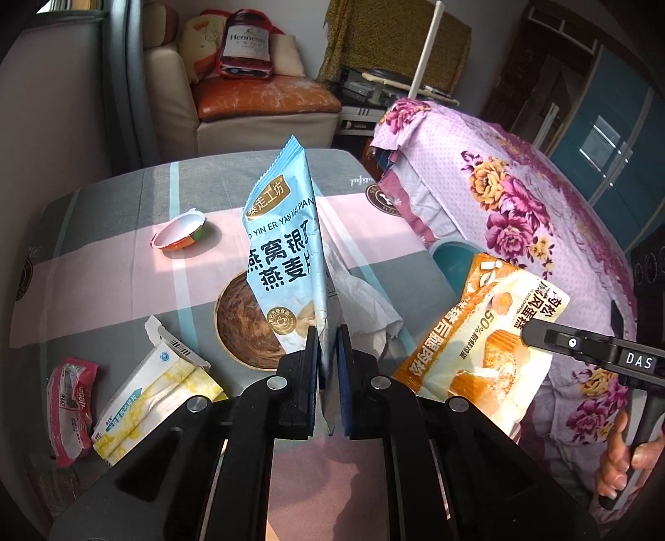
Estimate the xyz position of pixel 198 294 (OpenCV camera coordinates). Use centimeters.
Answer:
(-13.2, 2.5, 24.3)

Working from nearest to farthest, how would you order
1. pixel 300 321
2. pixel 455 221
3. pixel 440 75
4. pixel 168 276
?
pixel 300 321 < pixel 168 276 < pixel 455 221 < pixel 440 75

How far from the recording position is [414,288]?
307 millimetres

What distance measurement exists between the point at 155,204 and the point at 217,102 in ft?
2.415

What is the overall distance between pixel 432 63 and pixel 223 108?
5.378ft

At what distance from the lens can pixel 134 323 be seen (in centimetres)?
20.5

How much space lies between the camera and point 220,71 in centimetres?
82.1

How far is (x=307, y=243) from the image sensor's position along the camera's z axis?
0.106 metres

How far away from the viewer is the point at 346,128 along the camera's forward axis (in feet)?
4.481

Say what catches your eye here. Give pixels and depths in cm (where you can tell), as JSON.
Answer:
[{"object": "yellow-white packet", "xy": [158, 391], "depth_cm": 15.2}, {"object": "sofa", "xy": [258, 104], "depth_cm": 82.8}, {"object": "striped tablecloth", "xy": [104, 274]}, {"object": "pink wrapper", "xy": [69, 408]}, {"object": "light blue snack bag", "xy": [287, 258], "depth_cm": 11.0}, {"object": "brown woven coaster", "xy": [241, 325], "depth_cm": 23.3}]

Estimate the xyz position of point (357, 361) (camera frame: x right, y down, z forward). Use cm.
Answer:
(1.2, 3.3, 8.9)

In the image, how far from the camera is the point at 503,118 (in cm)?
233.9

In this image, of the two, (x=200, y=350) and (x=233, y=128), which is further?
(x=233, y=128)

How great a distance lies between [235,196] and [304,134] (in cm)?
86.0

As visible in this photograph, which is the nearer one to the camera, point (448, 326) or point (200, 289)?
point (448, 326)

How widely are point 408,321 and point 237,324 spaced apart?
184 millimetres

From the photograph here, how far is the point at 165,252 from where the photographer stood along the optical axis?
0.856 feet

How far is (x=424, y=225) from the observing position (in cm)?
73.1
